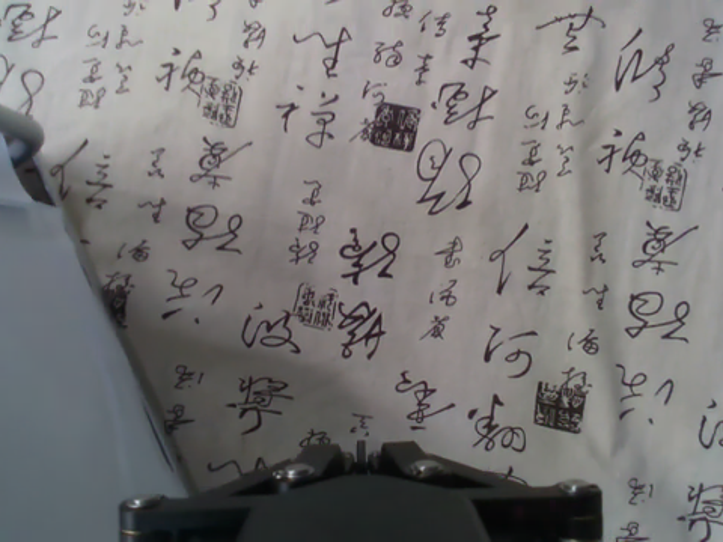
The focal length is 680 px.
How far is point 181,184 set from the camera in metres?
0.471

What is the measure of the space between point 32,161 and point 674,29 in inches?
16.81

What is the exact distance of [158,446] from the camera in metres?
0.420

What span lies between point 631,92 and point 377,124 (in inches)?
6.80

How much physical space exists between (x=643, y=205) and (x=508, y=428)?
174mm

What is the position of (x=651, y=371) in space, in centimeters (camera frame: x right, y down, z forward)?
(19.2, 6.6, 45.0)

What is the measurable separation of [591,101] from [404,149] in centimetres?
12.9

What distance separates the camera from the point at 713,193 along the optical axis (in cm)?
45.2

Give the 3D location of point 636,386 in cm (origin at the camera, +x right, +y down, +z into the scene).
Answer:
(18.3, 7.6, 45.1)

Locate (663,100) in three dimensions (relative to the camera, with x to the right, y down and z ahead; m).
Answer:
(0.203, -0.115, 0.455)

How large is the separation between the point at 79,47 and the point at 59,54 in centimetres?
1.5

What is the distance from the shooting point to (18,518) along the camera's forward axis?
0.907ft

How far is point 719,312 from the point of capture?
44.8cm

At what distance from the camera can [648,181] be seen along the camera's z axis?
0.455 metres

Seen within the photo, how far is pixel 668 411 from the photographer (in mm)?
447

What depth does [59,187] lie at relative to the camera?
47.3 cm

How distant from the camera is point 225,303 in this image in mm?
462

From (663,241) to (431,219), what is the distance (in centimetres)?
15.5
